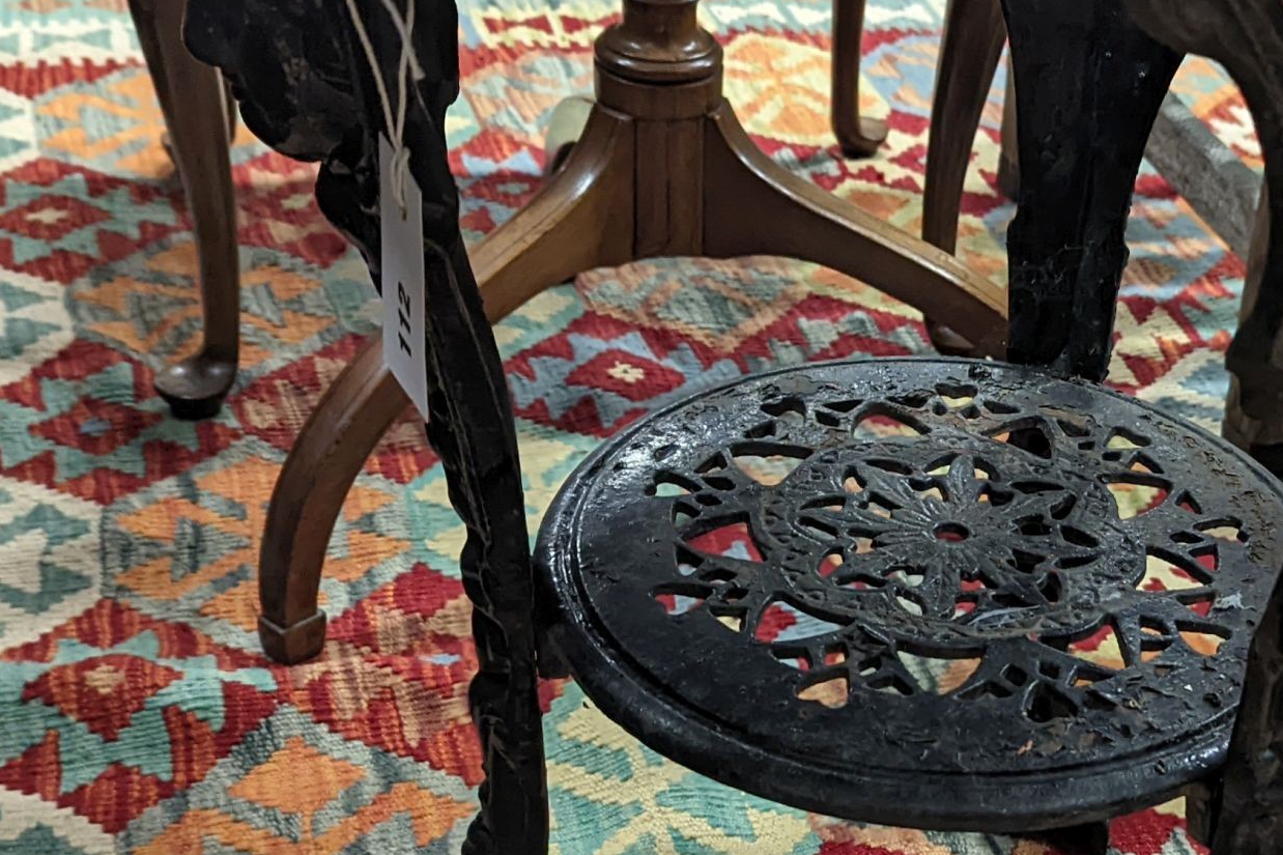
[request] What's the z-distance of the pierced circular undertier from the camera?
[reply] Around 1.192 m
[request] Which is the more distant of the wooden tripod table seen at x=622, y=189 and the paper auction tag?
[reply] The wooden tripod table
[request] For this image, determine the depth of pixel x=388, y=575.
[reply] Around 1.576 m
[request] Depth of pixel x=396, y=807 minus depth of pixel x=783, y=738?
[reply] Around 0.347 m
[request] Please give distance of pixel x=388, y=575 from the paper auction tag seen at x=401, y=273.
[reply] Around 0.574 m
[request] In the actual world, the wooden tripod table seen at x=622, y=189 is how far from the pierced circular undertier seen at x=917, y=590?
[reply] Around 0.520 m
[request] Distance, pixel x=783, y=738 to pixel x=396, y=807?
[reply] Around 0.408 m
